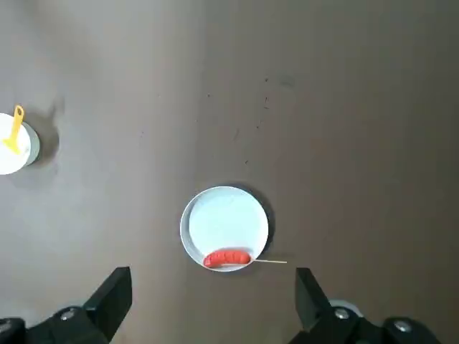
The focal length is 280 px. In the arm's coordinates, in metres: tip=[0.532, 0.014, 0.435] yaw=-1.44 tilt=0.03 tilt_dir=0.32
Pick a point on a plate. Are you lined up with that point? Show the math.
Plate: pixel (224, 218)
Where the gripper would land: (228, 180)
Offset right in the picture ≈ -0.010 m
Offset up in the picture ≈ -0.080 m
Picture right, in the arm's axes = (cos(yaw), sin(yaw)) = (cos(-1.44), sin(-1.44)) = (0.130, -0.991)
Picture up, in the arm's axes = (-sin(yaw), cos(yaw)) = (0.991, 0.130)
Move = offset right × picture right + offset up × picture up = -0.010 × (0.130, -0.991) + (-0.080) × (0.991, 0.130) = (-0.081, 0.000) m
Target = tip + move = (0.532, 0.014) + (-0.081, 0.000) = (0.451, 0.014) m
Length of the move = √((-0.081)² + 0.000²) = 0.081 m
Lined up (within 0.02 m)? 0.081 ≥ 0.02, so no
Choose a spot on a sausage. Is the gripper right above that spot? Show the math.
Sausage: pixel (220, 257)
Where the gripper would land: (228, 180)
Offset right in the picture ≈ -0.018 m
Offset up in the picture ≈ -0.158 m
Picture right, in the arm's axes = (cos(yaw), sin(yaw)) = (cos(-1.44), sin(-1.44)) = (0.130, -0.991)
Picture up, in the arm's axes = (-sin(yaw), cos(yaw)) = (0.991, 0.130)
Move = offset right × picture right + offset up × picture up = -0.018 × (0.130, -0.991) + (-0.158) × (0.991, 0.130) = (-0.159, -0.003) m
Target = tip + move = (0.532, 0.014) + (-0.159, -0.003) = (0.373, 0.011) m
Length of the move = √((-0.159)² + (-0.003)²) = 0.159 m
Lined up (within 0.02 m)? 0.159 ≥ 0.02, so no
